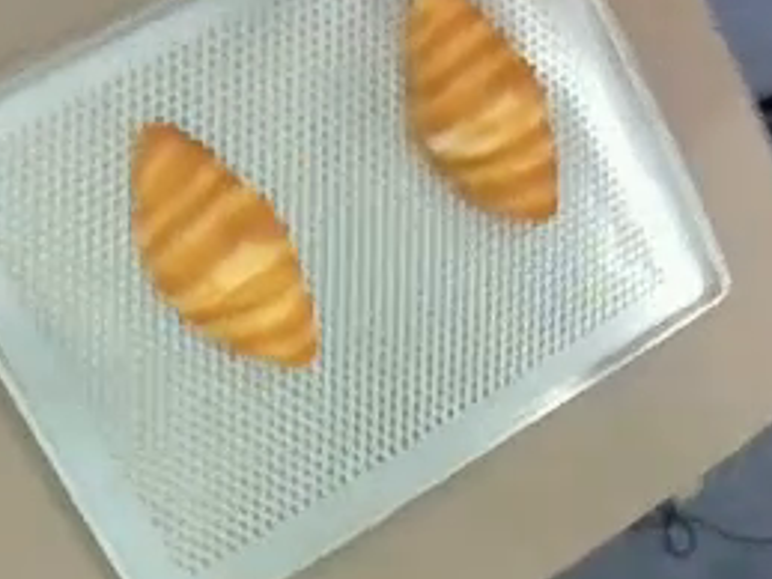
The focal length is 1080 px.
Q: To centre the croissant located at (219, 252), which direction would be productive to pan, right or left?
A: left
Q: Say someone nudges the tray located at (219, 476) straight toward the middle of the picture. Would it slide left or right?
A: right
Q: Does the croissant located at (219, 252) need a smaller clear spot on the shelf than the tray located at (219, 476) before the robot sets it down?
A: yes
